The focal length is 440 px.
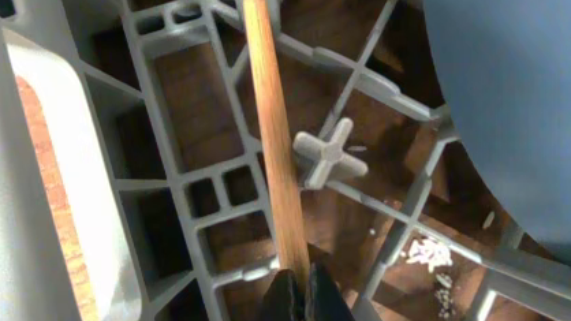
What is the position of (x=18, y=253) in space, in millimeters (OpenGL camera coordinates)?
(-41, -14, -70)

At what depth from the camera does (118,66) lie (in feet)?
0.54

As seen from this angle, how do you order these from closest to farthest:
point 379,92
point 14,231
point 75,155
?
point 14,231 → point 75,155 → point 379,92

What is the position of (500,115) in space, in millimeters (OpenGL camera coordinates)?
(46, 10, -93)

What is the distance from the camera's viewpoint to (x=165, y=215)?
157 mm

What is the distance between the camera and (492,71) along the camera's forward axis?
0.293 feet

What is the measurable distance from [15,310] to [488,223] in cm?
15.3

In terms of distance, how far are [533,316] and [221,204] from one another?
0.403 feet

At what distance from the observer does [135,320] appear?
0.10m

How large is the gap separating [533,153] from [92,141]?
98 millimetres

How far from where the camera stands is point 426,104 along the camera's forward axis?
0.553 ft

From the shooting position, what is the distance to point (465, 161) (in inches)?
6.62

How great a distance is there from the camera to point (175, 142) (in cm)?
15.9

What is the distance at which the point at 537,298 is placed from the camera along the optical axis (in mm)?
121

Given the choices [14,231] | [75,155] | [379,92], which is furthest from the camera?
[379,92]

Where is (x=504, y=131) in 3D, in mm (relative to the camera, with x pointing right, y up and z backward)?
(47, 6, -94)

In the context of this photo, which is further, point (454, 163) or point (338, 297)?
point (454, 163)

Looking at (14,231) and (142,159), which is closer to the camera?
(14,231)

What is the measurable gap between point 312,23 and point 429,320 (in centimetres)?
12.0

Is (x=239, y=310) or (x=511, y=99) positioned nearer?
(x=511, y=99)

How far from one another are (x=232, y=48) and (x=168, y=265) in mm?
82

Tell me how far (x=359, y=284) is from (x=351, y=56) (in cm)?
8.7

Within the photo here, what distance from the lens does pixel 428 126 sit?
0.530ft
